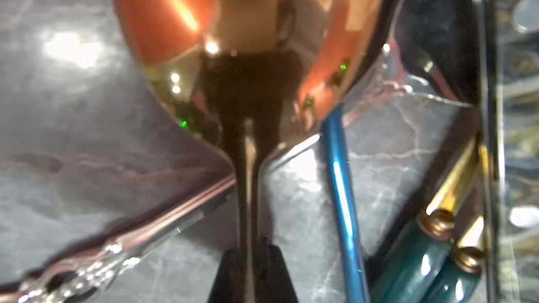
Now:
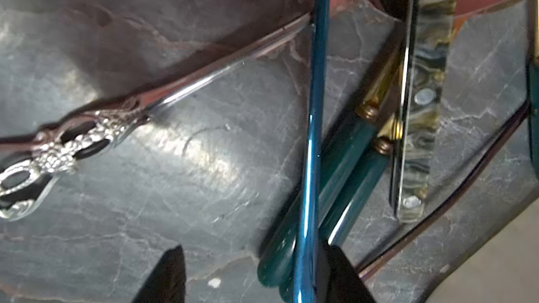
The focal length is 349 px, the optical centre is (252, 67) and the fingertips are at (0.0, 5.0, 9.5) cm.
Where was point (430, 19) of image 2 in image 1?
[522, 117]
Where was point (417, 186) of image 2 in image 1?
out of view
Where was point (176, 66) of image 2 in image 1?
[157, 198]
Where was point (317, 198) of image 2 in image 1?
out of view
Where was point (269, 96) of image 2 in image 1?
[289, 210]
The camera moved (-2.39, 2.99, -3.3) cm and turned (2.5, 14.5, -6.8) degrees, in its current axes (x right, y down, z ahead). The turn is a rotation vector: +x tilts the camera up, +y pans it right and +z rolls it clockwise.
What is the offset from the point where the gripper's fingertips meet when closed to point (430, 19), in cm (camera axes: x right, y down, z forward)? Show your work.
In image 1: (522, 117)
Lens distortion: small
Corrected for the turn = (522, 117) rotated by (-2.5, -14.5, 6.8) degrees = (396, 147)
Shift in y = 147 - 19 = 128 px
Pixels from centre = 147 - 67 = 80 px
Depth = (focal length × move down - pixels from centre × move ahead) / shift = (349 × 2.99 - 80 × (-3.3)) / 128 = (1043.51 - (-264)) / 128 = 1307.51 / 128 = 10.2 cm
Right of the camera = (x - centre x) × depth / focal length = (430 - 252) × 10.2 / 349 = 5.2 cm
Down from the camera = (y - centre y) × depth / focal length = (19 - 67) × 10.2 / 349 = -1.4 cm
From the fingertips = (right, down, depth) - fingertips = (5.2, -1.4, 10.2) - (0.0, 5.0, 9.5) = (5.2, -6.4, 0.7) cm
Would closing now pinch that exact spot? no
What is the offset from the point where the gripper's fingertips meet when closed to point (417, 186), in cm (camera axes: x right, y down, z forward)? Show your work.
In image 1: out of view, so can't triangulate
Depth ≈ 13.6 cm
Right of the camera ≈ 6.4 cm
Down from the camera ≈ 4.4 cm
From the fingertips = (right, down, depth) - fingertips = (6.4, 4.4, 13.6) - (0.0, 5.0, 9.5) = (6.4, -0.6, 4.1) cm
Would closing now pinch that exact spot? no
